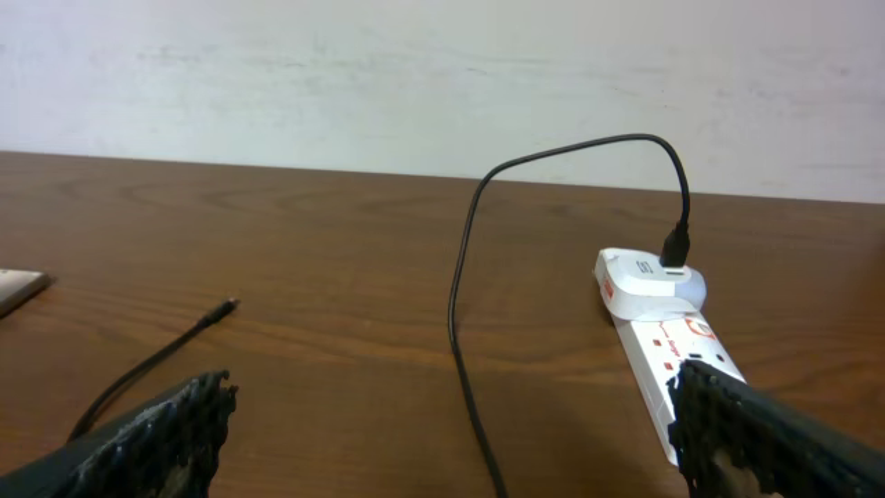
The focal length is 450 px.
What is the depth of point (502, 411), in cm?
29.1
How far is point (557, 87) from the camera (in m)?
0.543
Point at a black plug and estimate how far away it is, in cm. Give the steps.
Position in the image: (674, 253)
Endpoints: (670, 267), (682, 223)
Apparent span = sqrt((682 - 670)**2 + (267 - 223)**2) = 46 px
True span ~ 3.6 cm
Distance = focal length * true span / apparent span = 450 * 3.6 / 46 = 35.2 cm
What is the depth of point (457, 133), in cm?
57.9
